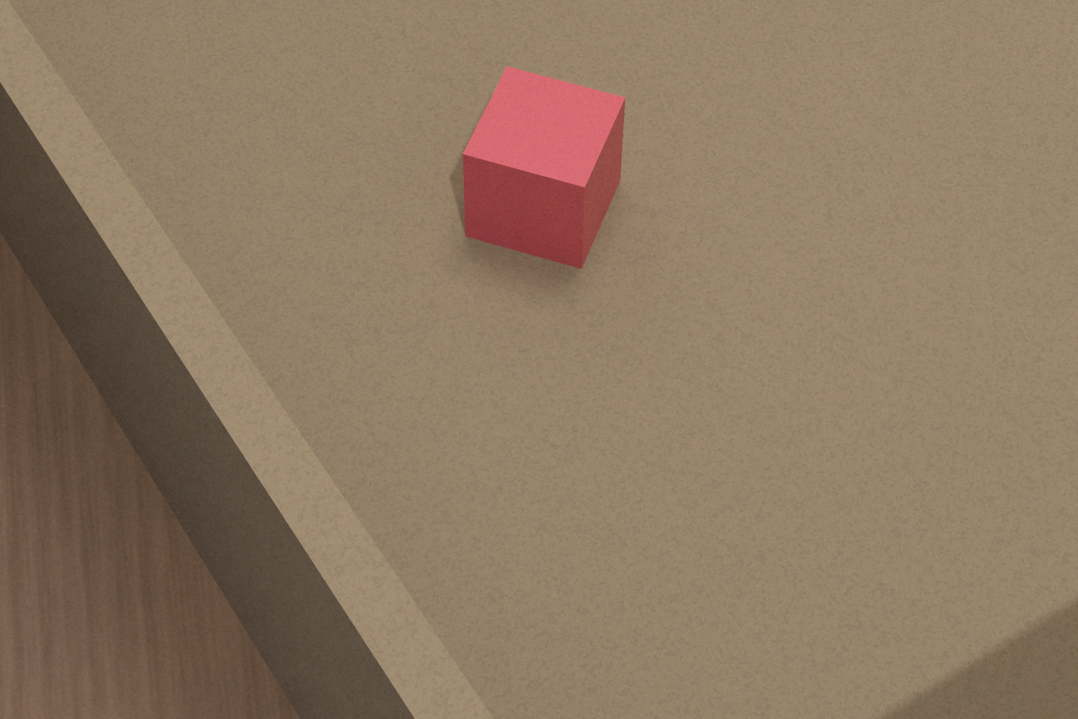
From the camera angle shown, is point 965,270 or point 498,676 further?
point 965,270

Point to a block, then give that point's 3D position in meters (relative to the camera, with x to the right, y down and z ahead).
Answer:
[543,167], at (0.001, -0.035, 0.385)

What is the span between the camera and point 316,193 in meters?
0.412

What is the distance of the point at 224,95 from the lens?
0.428 metres

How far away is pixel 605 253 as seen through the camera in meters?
0.404

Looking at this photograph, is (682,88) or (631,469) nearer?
(631,469)

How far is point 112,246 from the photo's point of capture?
311 mm

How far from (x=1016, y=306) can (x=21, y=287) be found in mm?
190

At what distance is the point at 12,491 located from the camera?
0.374 meters

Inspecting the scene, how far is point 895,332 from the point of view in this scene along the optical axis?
0.393 meters

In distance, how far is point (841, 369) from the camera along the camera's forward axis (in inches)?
15.27

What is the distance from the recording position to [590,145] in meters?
0.388

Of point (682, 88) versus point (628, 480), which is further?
point (682, 88)

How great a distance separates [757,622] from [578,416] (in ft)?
0.171

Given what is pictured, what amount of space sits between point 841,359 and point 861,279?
0.064 ft

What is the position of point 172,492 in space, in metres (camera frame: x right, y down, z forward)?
(-0.064, 0.023, 0.362)

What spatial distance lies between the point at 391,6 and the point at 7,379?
11.7 cm

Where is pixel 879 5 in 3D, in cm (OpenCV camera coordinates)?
(7.2, -7.5, 44.5)
